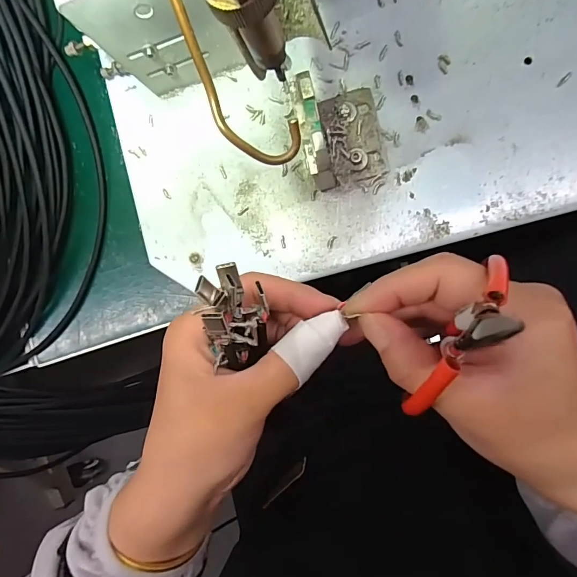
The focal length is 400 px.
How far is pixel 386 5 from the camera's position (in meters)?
0.225

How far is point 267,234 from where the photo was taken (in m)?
0.240

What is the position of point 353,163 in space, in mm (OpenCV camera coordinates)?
(36, -70, 223)

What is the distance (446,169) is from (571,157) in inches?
2.44

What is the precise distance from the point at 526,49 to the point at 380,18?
0.080m

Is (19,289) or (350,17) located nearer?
(350,17)

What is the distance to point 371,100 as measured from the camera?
226 millimetres

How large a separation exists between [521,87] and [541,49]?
2.1cm

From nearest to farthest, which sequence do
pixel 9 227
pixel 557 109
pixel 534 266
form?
pixel 557 109, pixel 9 227, pixel 534 266

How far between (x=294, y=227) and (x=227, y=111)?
0.266 ft

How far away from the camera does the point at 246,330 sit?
168mm

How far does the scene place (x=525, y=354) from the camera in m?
0.141

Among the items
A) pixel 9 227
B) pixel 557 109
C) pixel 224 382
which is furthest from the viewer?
pixel 9 227

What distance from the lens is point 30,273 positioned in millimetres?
270

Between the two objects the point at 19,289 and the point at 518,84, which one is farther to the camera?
the point at 19,289

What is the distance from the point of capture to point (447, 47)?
0.218 m

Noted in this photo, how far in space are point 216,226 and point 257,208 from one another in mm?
28

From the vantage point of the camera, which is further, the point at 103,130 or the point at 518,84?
the point at 103,130

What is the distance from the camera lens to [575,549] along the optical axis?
197 millimetres

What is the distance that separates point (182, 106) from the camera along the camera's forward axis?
0.820 feet

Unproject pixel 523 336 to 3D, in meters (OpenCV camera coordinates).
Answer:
(0.083, 0.017, 0.141)

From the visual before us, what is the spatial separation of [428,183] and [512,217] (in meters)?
0.048

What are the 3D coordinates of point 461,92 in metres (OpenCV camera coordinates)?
(0.095, -0.107, 0.218)
